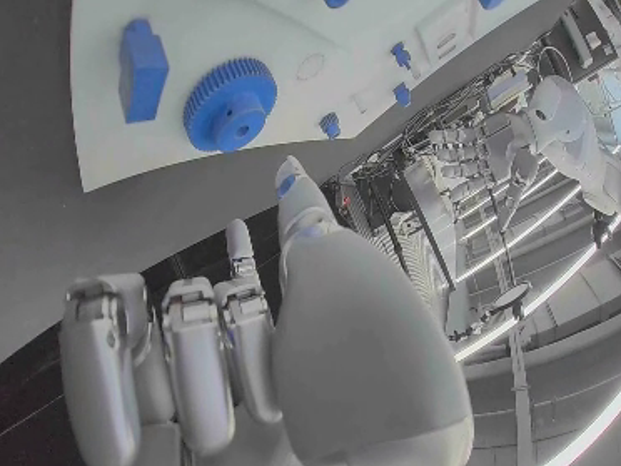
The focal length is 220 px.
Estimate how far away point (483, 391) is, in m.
2.390
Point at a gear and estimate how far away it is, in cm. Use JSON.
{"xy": [232, 104], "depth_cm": 10.8}
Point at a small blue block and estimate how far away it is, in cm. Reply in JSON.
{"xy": [141, 69], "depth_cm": 4.9}
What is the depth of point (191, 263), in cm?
65.3
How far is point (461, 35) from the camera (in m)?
0.173
